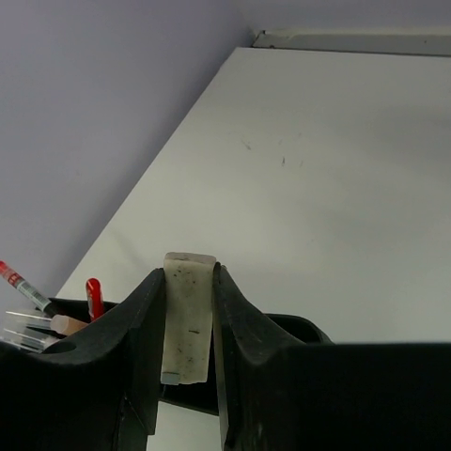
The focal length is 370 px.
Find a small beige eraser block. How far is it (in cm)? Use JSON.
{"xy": [189, 272], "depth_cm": 14.1}
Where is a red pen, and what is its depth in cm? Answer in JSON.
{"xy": [93, 286], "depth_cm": 23.0}
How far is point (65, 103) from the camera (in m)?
0.407
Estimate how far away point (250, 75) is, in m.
0.446
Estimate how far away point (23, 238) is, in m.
0.435
